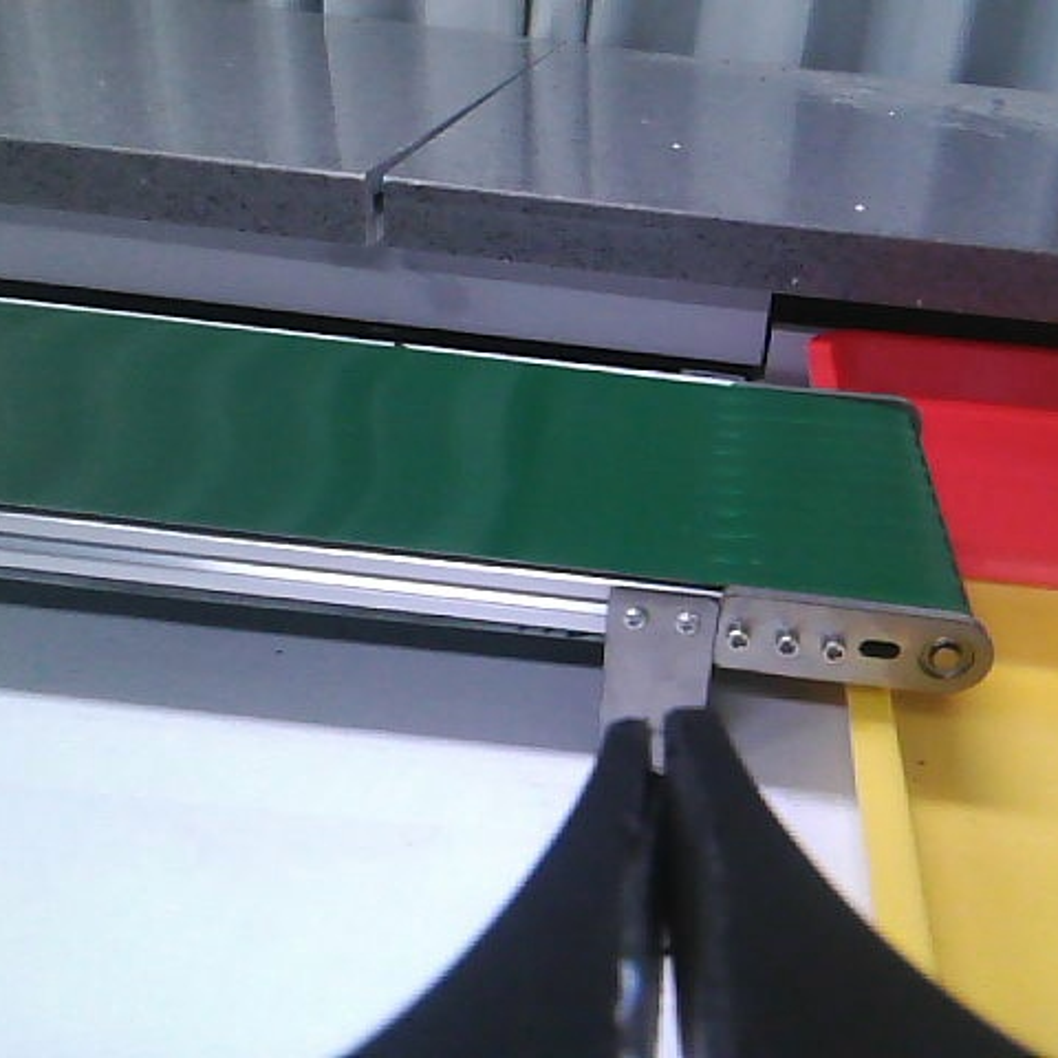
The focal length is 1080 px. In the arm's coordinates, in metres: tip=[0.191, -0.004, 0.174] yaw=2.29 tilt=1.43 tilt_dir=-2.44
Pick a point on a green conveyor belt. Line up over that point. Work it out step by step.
Green conveyor belt: pixel (89, 413)
Where the gripper would land: below the picture
Error right in the picture: about -0.195 m
Error up in the picture: about 0.266 m
Picture right, in the arm's axes = (cos(yaw), sin(yaw)) = (cos(2.29), sin(2.29)) = (-0.659, 0.752)
Picture up, in the arm's axes = (-sin(yaw), cos(yaw)) = (-0.752, -0.659)
Move = error right * picture right + error up * picture up = -0.195 * (-0.659, 0.752) + 0.266 * (-0.752, -0.659) = (-0.072, -0.322) m
Goal = tip + move = (0.191, -0.004) + (-0.072, -0.322) = (0.119, -0.326) m
Distance to move = sqrt((-0.072)^2 + (-0.322)^2) = 0.330 m
Already lined up (within 0.02 m)? 0.330 >= 0.02, so no
